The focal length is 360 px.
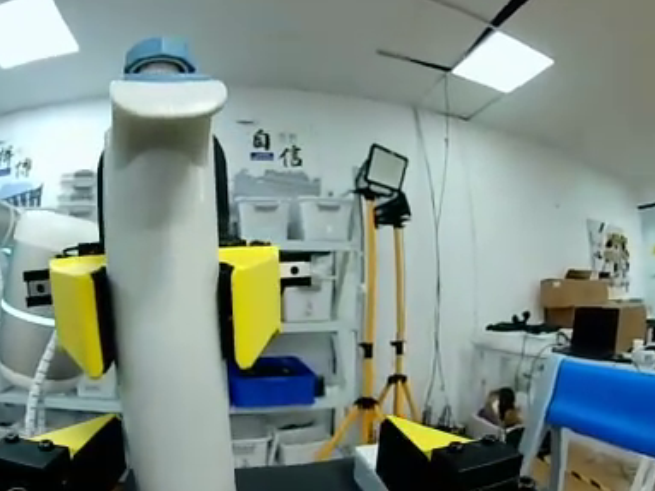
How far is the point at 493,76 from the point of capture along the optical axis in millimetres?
2288

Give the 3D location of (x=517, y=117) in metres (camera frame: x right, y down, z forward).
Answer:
(1.825, -1.233, 2.916)

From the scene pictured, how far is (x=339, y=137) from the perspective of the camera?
2.63 meters

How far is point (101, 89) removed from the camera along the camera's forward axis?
83.47 inches

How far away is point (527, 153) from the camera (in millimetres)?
3283

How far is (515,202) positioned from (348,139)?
1.72 meters

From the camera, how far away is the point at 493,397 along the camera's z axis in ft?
6.96

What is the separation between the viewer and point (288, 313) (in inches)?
70.67

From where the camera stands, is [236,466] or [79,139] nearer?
[236,466]

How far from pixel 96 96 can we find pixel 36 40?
82.7 centimetres

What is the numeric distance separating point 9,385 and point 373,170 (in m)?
2.39

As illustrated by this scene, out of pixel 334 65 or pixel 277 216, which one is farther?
pixel 334 65

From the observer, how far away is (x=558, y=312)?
9.177ft

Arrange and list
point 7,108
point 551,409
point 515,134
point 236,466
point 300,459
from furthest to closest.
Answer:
1. point 515,134
2. point 7,108
3. point 300,459
4. point 236,466
5. point 551,409

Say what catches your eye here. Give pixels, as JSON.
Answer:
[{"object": "white pipette", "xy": [180, 372]}]

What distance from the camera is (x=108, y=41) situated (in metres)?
1.66

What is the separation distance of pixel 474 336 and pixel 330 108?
2.09 m

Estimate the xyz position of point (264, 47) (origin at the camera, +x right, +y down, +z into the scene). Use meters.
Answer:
(-0.336, -1.283, 2.044)
